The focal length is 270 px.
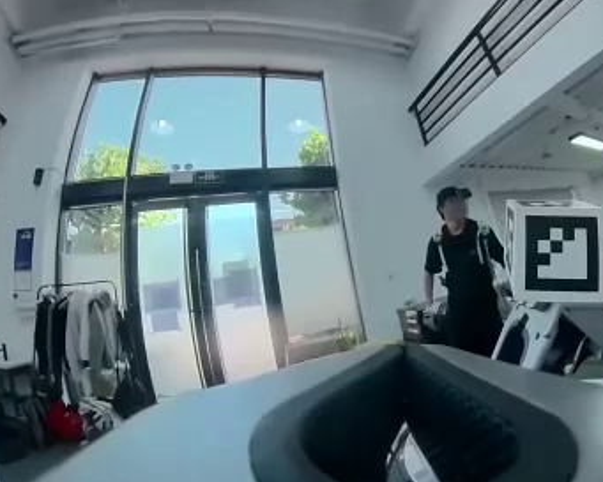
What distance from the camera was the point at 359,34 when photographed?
4042 mm

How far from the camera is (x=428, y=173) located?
407.5 cm

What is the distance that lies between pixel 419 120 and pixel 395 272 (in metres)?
2.838

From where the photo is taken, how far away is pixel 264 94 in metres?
4.654

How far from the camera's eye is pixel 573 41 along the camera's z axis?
4.184 feet

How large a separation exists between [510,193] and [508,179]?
31.6 cm

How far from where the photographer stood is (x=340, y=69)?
4.499m

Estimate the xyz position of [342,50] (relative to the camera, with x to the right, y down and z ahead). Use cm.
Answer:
(54.0, -367.9, 446.6)

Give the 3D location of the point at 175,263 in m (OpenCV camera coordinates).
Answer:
(-1.874, 0.346, 4.137)

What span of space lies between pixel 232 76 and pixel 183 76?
941mm

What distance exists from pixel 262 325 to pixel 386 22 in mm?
5904

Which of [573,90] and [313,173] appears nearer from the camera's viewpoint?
[573,90]

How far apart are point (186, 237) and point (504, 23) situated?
5.422m

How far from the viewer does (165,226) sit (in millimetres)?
4228

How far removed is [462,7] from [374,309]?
16.418 ft

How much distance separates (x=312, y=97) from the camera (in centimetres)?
469.6

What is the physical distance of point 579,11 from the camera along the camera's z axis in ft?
3.577

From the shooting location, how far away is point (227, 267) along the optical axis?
163.38 inches

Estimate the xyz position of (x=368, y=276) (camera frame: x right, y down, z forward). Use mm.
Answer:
(989, 550, 3972)

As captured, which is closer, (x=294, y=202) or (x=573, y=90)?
(x=573, y=90)
